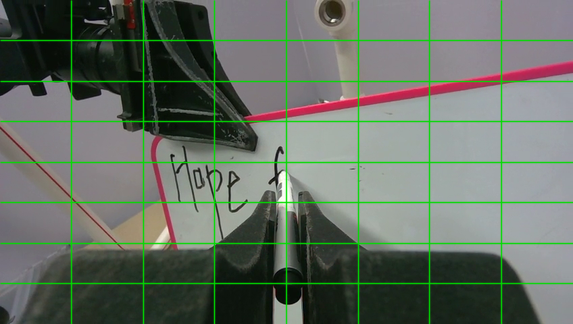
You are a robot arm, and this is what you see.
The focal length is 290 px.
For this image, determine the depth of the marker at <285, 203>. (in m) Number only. 0.146
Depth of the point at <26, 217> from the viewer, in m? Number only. 0.593
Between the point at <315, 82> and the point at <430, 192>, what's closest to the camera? point at <430, 192>
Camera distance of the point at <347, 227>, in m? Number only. 0.211
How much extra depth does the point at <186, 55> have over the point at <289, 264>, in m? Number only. 0.120
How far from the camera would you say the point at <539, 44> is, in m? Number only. 0.388
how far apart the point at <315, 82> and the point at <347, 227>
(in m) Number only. 0.709
